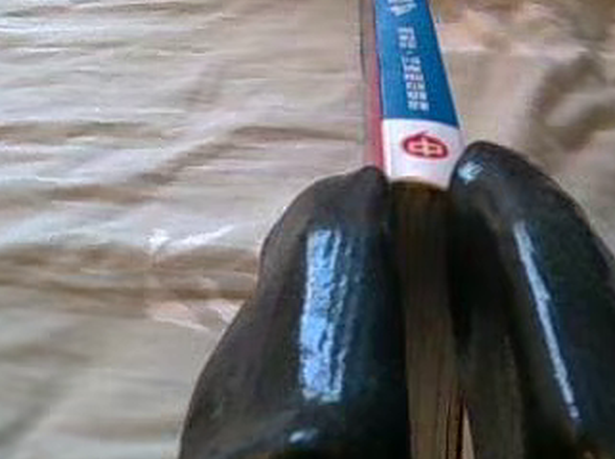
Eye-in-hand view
What distance is the thin colourful book located at column 403, row 35 from the camera at? (in inches) Just the number.
Answer: 4.7
From this vantage point, how far off is the point at column 585, row 71? (in inches) Just the number.
Answer: 18.5
The point at column 87, row 199 nearer to the lens than the point at column 437, row 201?
Answer: no
Distance from camera to the point at column 150, row 270: does it exceed 20 inches?
Answer: no
does the point at column 127, row 350 exceed 7.2 inches in distance from the camera
Answer: yes
Which is more close to camera, the point at column 355, row 238 or the point at column 205, row 232?
Answer: point at column 355, row 238
How far apart, point to point, are the thin colourful book located at column 403, row 35 and the point at column 150, row 270? (in inches) Just the number.
Answer: 13.0
If you stretched a string from the point at column 127, row 350 straight to the point at column 585, row 71, how long would it be? (in inches) Just the number.
Answer: 12.5
